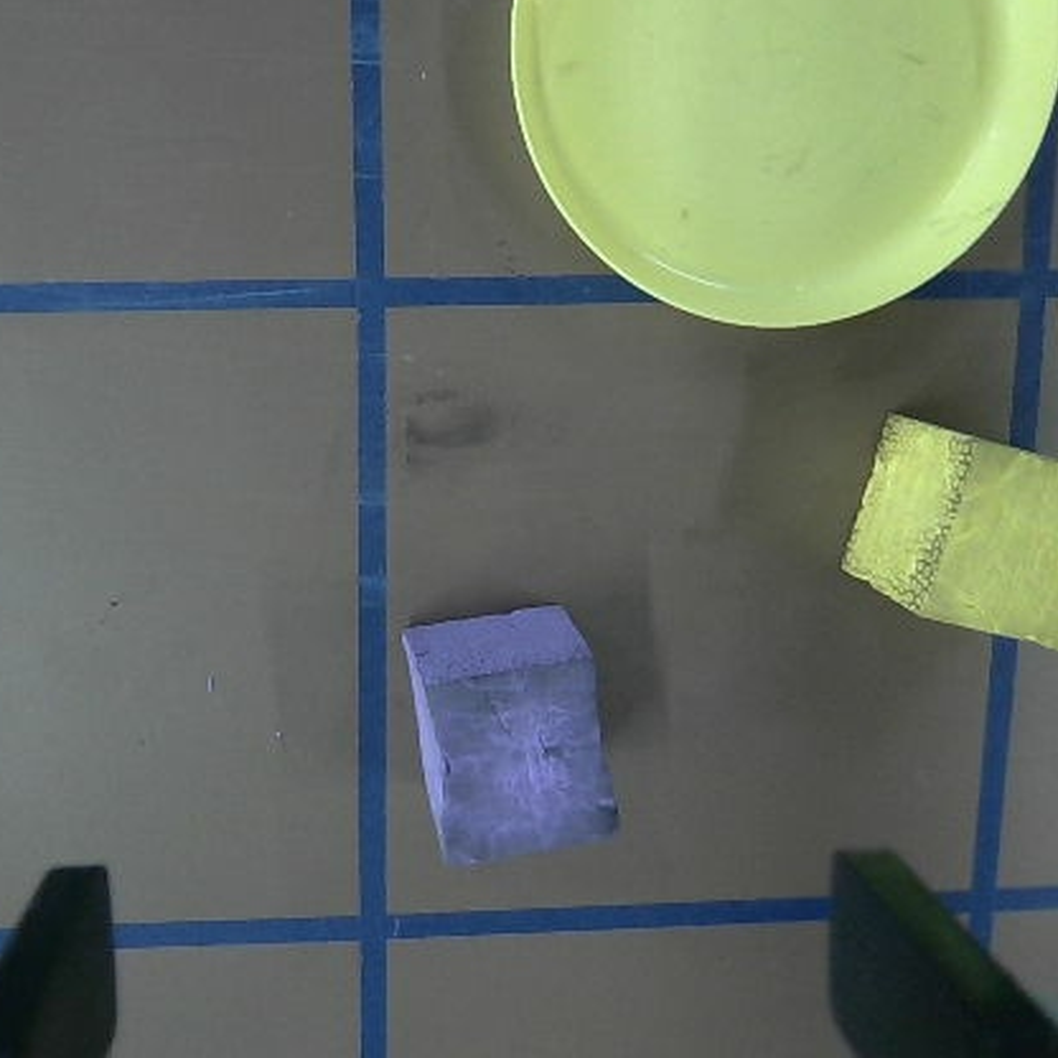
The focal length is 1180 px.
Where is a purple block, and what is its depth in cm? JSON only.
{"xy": [509, 733], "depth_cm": 37.1}
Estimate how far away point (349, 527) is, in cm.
41.7
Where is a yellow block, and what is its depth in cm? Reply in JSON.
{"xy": [993, 532], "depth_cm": 36.8}
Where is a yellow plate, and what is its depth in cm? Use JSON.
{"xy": [789, 72], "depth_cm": 39.7}
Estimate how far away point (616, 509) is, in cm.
42.1
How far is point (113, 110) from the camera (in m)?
0.39
